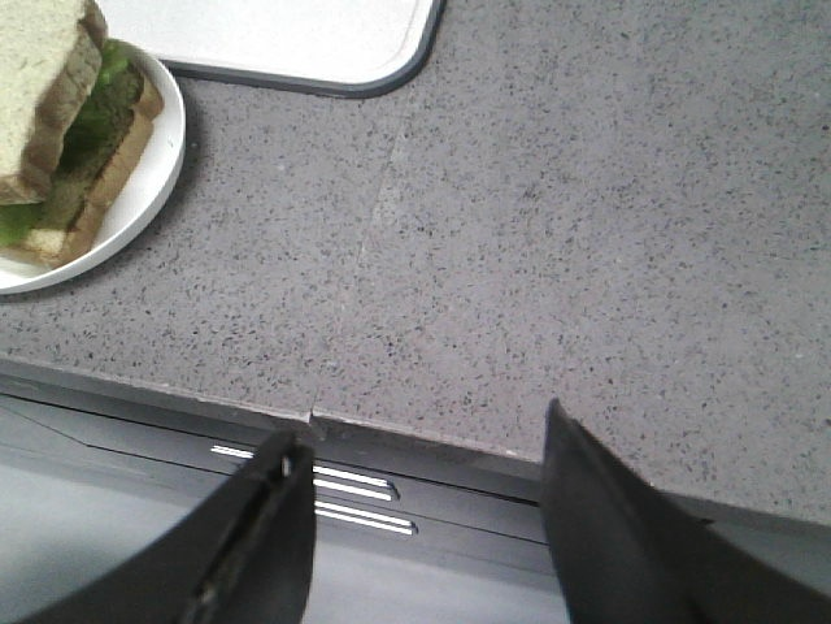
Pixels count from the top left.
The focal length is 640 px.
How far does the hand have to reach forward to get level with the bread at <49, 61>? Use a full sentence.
Counting only the direction the gripper points, the bread at <49, 61> is ahead of the jaw tips by 245 mm.

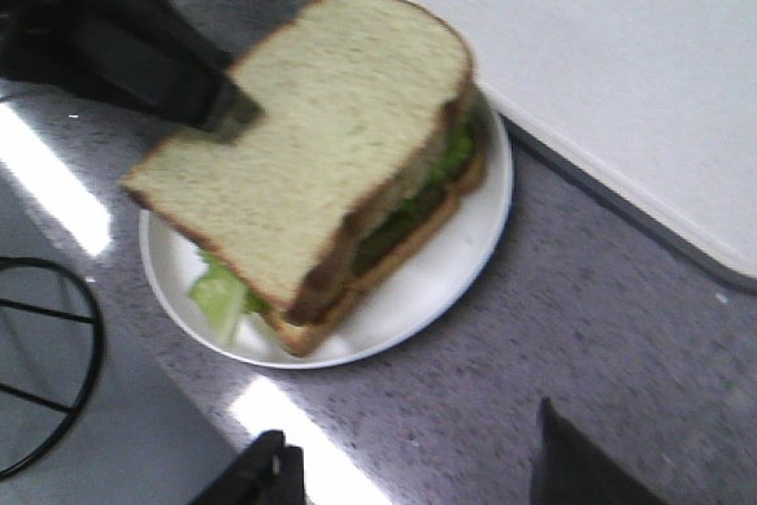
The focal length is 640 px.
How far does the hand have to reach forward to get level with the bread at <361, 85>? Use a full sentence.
Counting only the direction the gripper points, the bread at <361, 85> is ahead of the jaw tips by 191 mm.

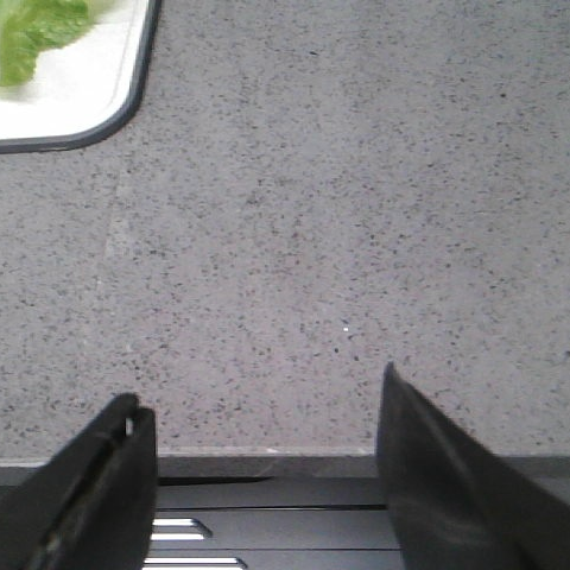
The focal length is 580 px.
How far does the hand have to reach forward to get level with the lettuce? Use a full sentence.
Counting only the direction the gripper points, the lettuce is ahead of the jaw tips by 342 mm.

